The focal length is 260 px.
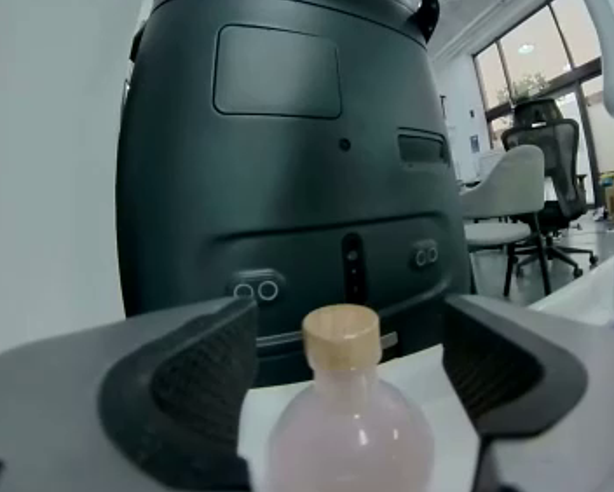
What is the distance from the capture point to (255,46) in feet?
0.835

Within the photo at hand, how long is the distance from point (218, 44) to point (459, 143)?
6.726 metres

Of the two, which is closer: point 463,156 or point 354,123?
point 354,123

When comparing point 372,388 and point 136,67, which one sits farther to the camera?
point 136,67

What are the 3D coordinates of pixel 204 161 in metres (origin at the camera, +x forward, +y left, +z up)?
(0.261, 0.108, 0.083)

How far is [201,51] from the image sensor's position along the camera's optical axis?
0.802 feet

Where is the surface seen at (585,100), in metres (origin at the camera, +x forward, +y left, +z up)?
(2.529, -4.786, 2.211)

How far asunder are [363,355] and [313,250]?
0.717ft

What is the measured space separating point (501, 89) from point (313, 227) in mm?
6755

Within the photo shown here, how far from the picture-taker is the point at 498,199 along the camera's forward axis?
2.823 feet

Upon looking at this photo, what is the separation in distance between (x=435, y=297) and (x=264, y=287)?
0.801ft

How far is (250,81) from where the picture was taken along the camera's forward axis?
0.259 meters

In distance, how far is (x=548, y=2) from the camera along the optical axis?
2.223m

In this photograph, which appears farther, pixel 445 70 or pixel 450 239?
pixel 445 70

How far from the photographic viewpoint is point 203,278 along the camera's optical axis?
0.275m

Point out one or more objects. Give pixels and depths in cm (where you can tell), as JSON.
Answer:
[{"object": "bottle", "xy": [341, 451]}, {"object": "dark grey machine", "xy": [288, 131], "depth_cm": 27.8}]

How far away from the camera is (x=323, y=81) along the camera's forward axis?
283 mm

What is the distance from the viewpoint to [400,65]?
32.5cm
